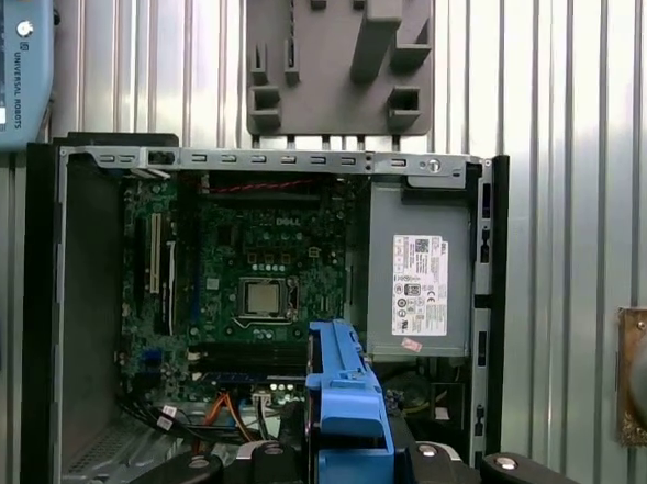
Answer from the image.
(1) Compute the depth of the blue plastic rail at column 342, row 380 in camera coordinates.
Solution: About 14.6 cm
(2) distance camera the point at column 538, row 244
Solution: About 49.7 cm
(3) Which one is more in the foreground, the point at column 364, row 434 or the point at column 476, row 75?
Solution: The point at column 364, row 434
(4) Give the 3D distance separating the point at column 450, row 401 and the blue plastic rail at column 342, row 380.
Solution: About 23.2 cm
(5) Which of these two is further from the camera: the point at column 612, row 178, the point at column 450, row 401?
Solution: The point at column 612, row 178
